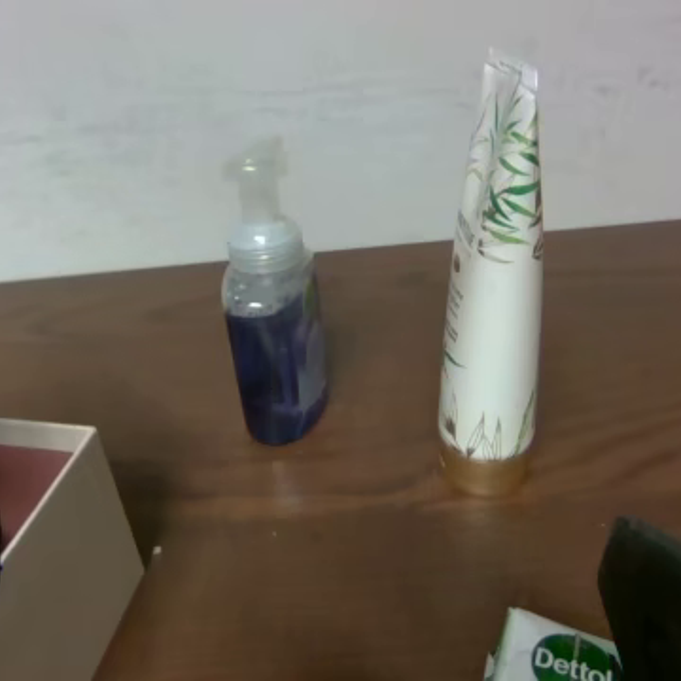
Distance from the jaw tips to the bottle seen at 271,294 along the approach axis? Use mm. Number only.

235

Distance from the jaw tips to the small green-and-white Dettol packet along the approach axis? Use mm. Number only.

79

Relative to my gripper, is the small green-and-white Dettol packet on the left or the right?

right

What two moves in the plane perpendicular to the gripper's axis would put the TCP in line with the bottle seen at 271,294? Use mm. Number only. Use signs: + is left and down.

[15, 43]

